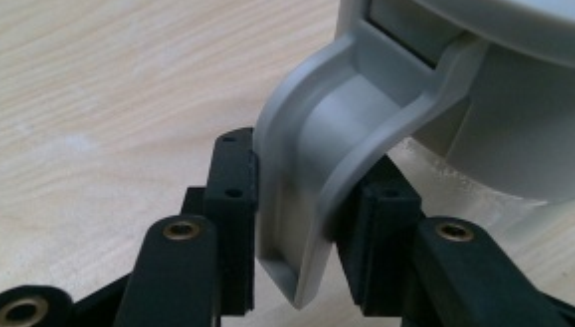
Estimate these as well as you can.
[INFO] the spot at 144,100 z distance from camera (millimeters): 193
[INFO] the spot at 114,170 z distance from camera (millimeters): 174
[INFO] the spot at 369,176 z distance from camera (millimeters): 86
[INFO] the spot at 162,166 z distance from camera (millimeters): 174
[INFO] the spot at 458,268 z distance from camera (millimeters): 68
